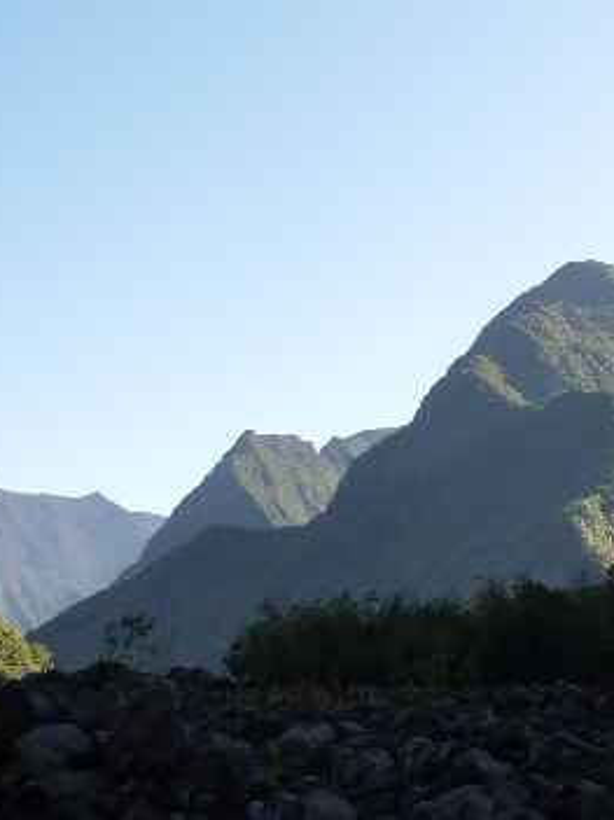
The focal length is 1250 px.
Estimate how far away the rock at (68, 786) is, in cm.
490.6
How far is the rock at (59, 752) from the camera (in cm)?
530.1
